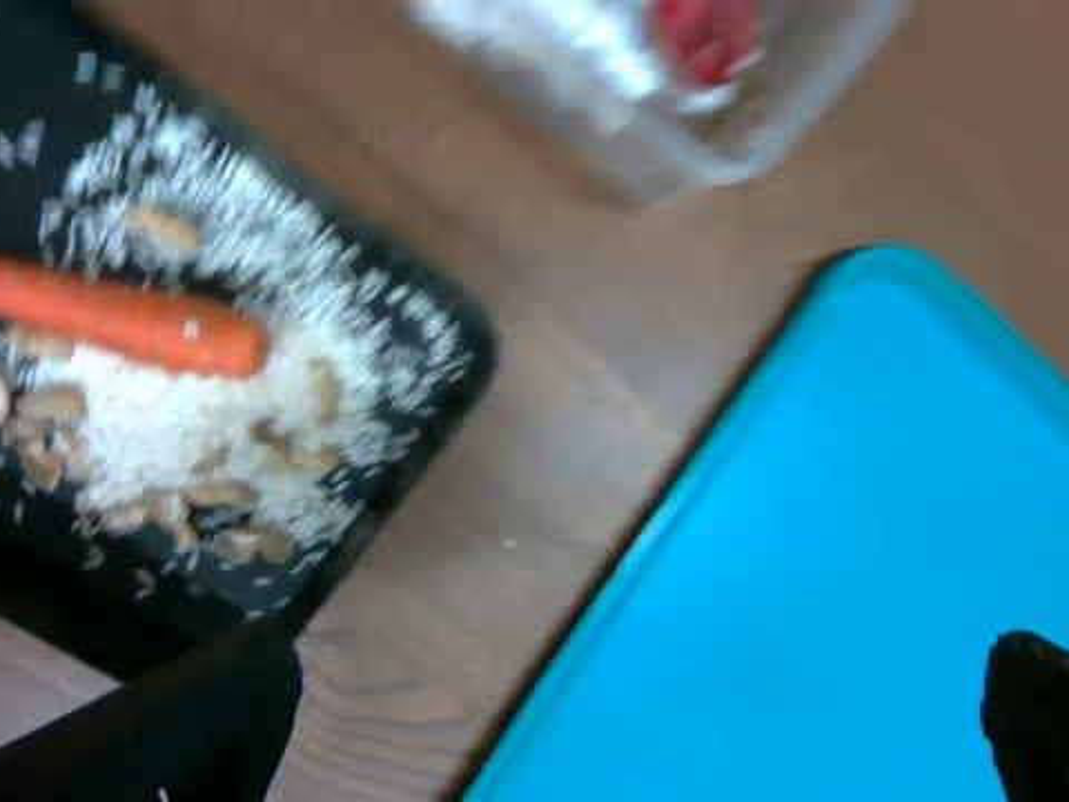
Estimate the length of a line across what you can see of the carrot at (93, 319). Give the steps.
Physical size ≈ 2.2 cm
Edge pixels: (89, 342), (102, 283)
Apparent size = √((102 − 89)² + (342 − 283)²) = 60 px
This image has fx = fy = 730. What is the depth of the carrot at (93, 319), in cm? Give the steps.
Distance = focal length × physical size / apparent size = 730 × 2.2 / 60 = 26.8 cm
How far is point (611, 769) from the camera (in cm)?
34.3
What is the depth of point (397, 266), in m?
0.31
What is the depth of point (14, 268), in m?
0.26
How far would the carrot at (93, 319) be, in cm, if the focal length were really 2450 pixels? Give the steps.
Distance = focal length × physical size / apparent size = 2450 × 2.2 / 60 = 89.8 cm
